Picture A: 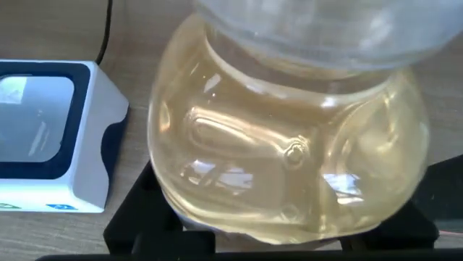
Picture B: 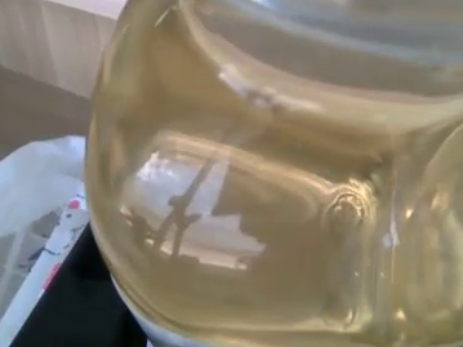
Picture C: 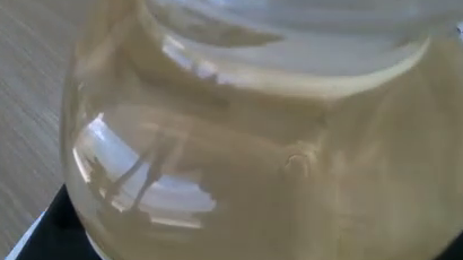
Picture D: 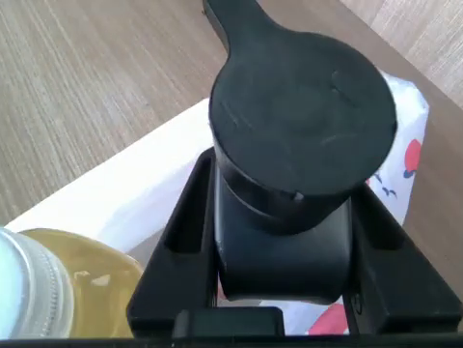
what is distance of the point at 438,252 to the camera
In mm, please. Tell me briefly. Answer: Close to 261 mm.
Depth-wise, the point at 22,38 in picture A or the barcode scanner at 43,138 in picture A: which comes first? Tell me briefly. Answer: Going with the barcode scanner at 43,138 in picture A.
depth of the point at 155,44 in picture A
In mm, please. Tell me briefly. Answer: About 287 mm.
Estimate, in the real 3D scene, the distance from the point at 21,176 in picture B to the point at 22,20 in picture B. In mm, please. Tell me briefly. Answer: approx 363 mm
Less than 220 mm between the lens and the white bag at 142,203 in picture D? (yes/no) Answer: yes
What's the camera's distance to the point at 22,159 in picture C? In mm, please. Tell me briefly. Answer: Around 256 mm.
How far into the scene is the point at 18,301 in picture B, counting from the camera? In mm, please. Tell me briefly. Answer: Around 340 mm.
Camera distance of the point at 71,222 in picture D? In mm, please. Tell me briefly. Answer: Looks like 156 mm.
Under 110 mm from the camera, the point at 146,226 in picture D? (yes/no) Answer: no
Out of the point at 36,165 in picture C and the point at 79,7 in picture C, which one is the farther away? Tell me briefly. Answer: My answer is the point at 79,7 in picture C.
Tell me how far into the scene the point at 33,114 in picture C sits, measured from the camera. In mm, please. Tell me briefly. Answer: About 283 mm.
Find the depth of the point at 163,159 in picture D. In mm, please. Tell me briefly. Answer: The point at 163,159 in picture D sits about 179 mm away.
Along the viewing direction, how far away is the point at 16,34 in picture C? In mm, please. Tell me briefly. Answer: Roughly 350 mm.
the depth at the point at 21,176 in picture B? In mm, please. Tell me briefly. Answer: Its depth is about 431 mm.
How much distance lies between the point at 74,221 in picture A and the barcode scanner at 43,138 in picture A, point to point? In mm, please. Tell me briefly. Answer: About 78 mm, straight-line.
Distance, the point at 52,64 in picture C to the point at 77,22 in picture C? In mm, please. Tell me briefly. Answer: Approximately 63 mm.
